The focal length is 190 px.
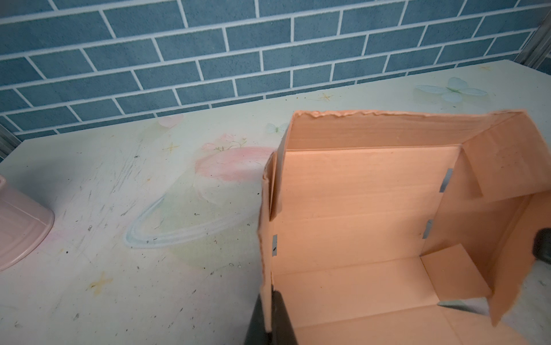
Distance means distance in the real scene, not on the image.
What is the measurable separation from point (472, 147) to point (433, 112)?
29.7 cm

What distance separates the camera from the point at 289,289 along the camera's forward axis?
0.561 feet

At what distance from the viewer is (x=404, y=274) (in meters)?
0.18

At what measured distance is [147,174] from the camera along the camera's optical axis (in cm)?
31.9

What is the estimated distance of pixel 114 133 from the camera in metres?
0.41

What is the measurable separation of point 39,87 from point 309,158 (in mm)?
551

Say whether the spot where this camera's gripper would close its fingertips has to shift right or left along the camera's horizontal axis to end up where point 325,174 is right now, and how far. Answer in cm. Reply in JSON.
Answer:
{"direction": "right", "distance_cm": 4.3}

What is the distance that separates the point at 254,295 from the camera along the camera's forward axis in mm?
191

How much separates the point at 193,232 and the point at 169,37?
0.34 m

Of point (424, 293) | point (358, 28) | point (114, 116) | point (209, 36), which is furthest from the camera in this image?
point (114, 116)

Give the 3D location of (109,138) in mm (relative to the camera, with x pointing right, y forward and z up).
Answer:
(-323, 395, 95)

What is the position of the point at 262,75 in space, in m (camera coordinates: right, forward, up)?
(-0.013, 0.419, 0.227)

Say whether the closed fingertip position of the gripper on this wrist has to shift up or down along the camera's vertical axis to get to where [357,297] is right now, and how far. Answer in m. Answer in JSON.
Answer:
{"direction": "down", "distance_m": 0.040}

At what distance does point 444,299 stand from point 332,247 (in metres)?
0.11

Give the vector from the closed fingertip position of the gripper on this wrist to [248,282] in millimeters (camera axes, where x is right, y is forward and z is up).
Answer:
(-20, 106, -39)

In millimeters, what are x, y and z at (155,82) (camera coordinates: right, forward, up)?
(-232, 398, 203)

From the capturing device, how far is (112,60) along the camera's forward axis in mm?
361

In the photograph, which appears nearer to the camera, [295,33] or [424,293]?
[424,293]

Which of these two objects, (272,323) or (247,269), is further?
(247,269)

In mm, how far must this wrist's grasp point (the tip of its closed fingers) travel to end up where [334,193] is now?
90

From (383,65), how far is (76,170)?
2.144ft

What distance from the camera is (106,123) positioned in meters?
0.44

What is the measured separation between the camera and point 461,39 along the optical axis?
43.0 cm

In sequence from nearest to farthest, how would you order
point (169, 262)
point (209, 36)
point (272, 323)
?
point (272, 323)
point (169, 262)
point (209, 36)

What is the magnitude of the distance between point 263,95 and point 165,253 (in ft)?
1.21

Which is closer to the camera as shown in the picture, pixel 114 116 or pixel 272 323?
pixel 272 323

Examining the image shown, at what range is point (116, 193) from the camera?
0.30m
